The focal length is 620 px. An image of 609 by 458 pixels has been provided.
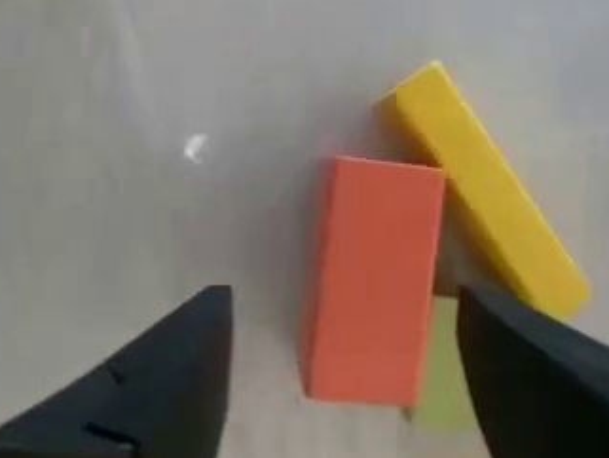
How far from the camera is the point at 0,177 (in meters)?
0.173

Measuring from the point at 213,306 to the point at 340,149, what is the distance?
0.094 m

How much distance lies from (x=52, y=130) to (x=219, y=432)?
0.114 metres

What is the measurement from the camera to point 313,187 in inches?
7.02

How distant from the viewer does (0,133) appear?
0.563 ft

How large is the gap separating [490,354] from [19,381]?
14.1cm

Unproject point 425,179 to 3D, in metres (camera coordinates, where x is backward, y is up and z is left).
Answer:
(-0.155, 0.013, -0.031)

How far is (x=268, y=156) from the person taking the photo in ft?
0.581

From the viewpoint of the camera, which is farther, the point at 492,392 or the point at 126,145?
the point at 126,145

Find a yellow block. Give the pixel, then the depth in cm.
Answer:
(486, 213), 16.0 cm

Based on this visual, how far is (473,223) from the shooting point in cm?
16.6

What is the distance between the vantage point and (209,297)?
10.0cm

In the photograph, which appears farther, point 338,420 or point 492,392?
point 338,420

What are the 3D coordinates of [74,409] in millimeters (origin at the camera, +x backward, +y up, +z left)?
(-64, -19, 24)

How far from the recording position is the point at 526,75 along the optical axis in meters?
0.180

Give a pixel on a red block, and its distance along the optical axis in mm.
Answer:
(370, 278), 155 mm

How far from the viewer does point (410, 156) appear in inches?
7.03

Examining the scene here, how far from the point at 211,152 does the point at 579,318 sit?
121mm

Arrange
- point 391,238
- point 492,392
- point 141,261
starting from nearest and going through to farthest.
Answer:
1. point 492,392
2. point 391,238
3. point 141,261
